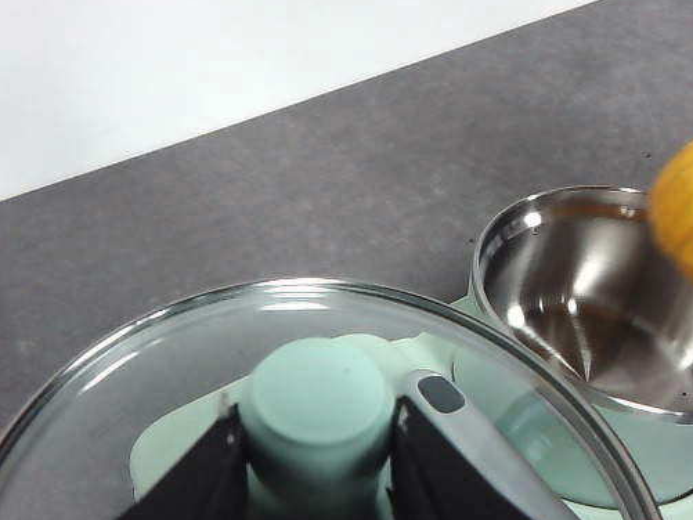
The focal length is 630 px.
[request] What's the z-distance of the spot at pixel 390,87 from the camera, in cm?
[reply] Its depth is about 74.1 centimetres.
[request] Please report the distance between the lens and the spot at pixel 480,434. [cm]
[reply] Estimated at 17.6 centimetres.
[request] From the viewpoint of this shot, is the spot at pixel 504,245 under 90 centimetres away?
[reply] yes
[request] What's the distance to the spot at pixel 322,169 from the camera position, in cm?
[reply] Roughly 63.0 centimetres from the viewpoint.
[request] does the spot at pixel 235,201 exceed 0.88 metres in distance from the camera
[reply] no
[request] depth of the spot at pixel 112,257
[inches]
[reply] About 21.5 inches from the camera.
